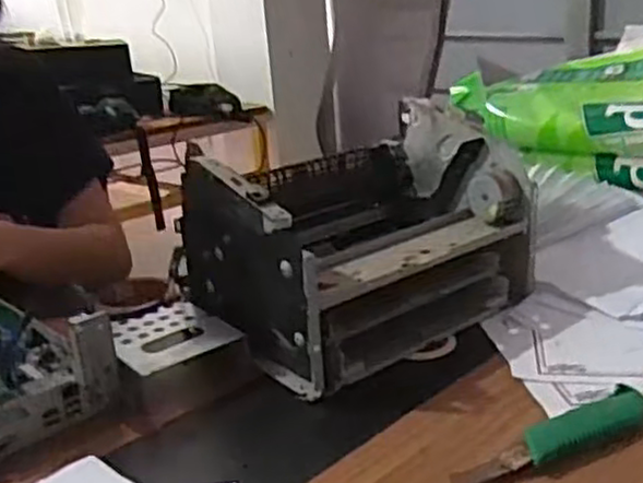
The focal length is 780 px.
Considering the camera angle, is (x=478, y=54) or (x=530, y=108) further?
(x=478, y=54)

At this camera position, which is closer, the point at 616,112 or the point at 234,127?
the point at 616,112

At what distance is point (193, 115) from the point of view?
7.264 ft

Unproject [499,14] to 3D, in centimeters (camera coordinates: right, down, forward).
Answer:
(46.5, -59.3, 201.6)

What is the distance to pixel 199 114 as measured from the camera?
2.222 m

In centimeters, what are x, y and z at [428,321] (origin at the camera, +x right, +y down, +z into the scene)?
(10.1, 7.6, 73.4)

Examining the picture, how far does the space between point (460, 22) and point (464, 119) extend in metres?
1.275

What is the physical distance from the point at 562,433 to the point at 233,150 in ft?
6.055

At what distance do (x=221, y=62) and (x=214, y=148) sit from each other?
719 mm

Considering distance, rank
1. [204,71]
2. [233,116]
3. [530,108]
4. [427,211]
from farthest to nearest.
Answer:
[204,71]
[233,116]
[530,108]
[427,211]

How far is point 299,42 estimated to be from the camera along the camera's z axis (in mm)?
2225

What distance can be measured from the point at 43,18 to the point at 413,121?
5.500 ft

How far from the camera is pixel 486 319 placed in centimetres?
78.2

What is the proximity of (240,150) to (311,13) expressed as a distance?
1.479 ft

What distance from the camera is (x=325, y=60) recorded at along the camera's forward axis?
2.235m

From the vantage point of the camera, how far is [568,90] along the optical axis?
1070mm

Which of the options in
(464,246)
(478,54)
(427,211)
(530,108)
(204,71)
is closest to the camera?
(464,246)

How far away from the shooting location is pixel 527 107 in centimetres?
105.8

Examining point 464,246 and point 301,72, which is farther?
point 301,72

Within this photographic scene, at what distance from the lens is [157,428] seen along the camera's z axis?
0.701 m

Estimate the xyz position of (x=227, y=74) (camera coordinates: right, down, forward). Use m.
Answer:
(-0.343, -0.609, 2.865)

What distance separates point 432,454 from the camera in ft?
1.841

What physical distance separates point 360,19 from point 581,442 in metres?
1.773
